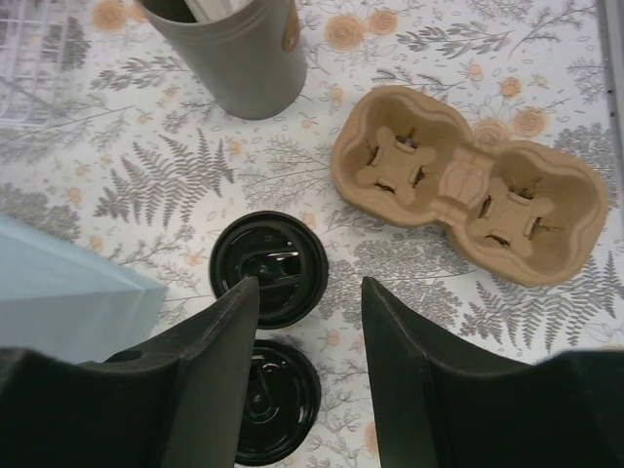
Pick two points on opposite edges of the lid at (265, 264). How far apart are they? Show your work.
True size ≈ 8.8 cm
Edge pixels: (223, 233), (317, 302)
Size in pixels = √((317 - 223)² + (302 - 233)²) = 117 px
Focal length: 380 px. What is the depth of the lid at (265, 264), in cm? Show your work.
Depth = focal length × true size / size in pixels = 380 × 8.8 / 117 = 28.6 cm
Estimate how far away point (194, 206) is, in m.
0.395
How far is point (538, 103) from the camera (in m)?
0.367
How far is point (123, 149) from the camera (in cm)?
40.8
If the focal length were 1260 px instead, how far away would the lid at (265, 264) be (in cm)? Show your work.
Depth = focal length × true size / size in pixels = 1260 × 8.8 / 117 = 94.8 cm
